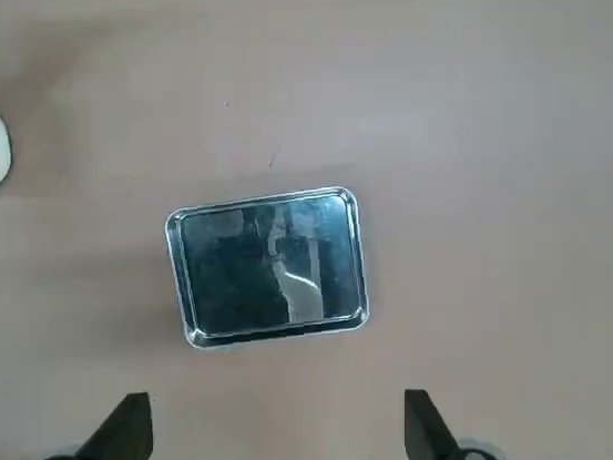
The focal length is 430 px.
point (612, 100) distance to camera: 58.6 cm
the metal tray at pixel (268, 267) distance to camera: 60.6 cm
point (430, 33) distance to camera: 57.8 cm
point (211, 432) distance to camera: 64.5 cm
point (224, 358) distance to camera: 63.2 cm
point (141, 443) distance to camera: 13.5 cm
